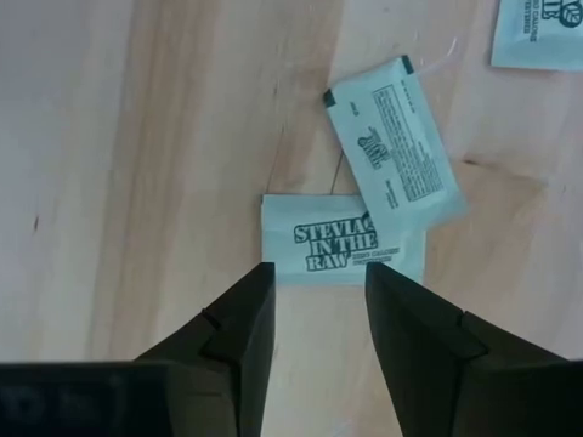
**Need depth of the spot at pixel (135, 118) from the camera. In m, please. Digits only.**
0.151

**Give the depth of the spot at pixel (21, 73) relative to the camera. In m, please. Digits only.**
0.150

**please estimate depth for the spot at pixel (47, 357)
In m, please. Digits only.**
0.163

